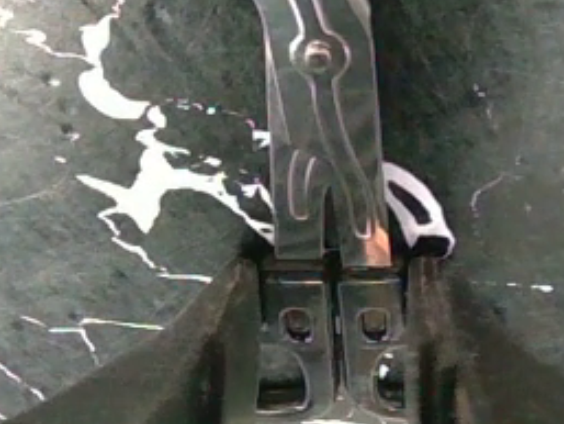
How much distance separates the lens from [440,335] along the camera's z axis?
0.102m

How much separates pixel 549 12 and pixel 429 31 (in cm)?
1.6

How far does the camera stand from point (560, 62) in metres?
0.116

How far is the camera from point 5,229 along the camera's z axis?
15.0 centimetres

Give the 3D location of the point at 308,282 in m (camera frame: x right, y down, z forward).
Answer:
(0.005, 0.012, 0.144)

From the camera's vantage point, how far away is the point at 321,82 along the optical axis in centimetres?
12.0

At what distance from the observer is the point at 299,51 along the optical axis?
0.382 feet

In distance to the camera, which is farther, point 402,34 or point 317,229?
point 317,229

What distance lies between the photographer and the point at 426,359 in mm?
97

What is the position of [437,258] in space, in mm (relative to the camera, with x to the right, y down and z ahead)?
(26, 8, 144)

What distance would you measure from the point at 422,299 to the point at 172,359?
0.122 feet

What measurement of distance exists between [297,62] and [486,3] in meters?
0.027

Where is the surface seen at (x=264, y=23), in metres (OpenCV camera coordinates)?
(-0.002, -0.025, 0.114)

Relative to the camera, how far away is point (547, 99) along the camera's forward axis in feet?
0.395

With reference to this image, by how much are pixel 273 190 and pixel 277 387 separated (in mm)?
48

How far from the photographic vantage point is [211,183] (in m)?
0.138

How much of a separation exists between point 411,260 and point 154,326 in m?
0.054

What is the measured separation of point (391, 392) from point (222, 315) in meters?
0.063

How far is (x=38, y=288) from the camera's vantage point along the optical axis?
0.160 metres

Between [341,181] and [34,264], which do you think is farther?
[34,264]
